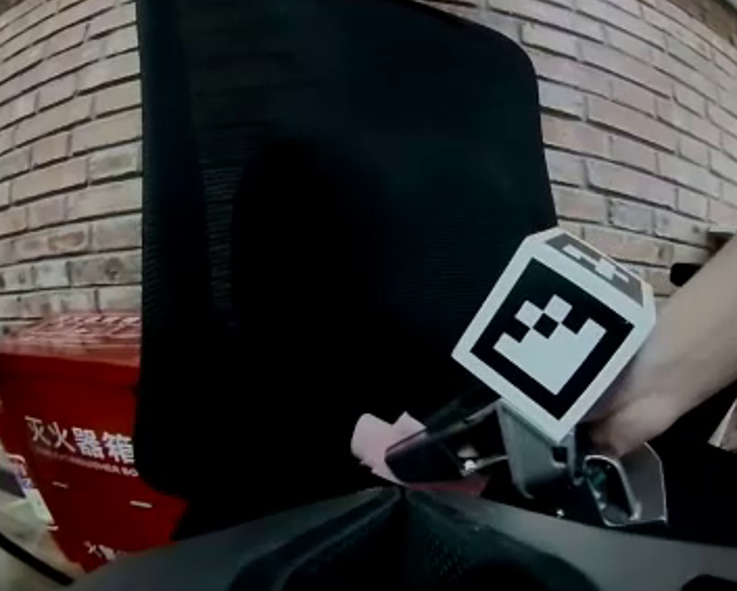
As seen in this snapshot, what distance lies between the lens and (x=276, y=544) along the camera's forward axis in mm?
61

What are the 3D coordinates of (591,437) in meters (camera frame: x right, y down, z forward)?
(0.126, 0.078, 0.141)

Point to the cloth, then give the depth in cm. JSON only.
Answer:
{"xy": [381, 431], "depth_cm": 23.0}

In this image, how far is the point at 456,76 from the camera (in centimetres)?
35.0

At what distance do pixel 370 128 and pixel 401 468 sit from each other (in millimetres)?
299

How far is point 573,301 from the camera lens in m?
0.114

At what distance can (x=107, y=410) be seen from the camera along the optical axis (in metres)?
0.297

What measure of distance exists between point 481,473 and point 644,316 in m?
0.126

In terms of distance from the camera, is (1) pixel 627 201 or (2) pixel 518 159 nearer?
(2) pixel 518 159

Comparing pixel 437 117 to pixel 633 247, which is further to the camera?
pixel 633 247

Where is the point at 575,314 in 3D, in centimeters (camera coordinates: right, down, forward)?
(8.4, 0.6, 11.3)

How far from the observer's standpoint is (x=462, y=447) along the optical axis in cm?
16.4

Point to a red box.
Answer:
(74, 435)

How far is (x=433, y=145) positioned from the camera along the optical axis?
317mm

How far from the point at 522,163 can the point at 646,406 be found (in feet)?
1.094

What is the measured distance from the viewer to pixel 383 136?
295 mm

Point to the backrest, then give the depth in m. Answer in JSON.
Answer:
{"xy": [337, 224], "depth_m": 0.264}

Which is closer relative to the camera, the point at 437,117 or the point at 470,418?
the point at 470,418

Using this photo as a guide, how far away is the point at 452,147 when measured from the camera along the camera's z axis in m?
0.325

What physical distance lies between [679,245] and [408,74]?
64.2cm
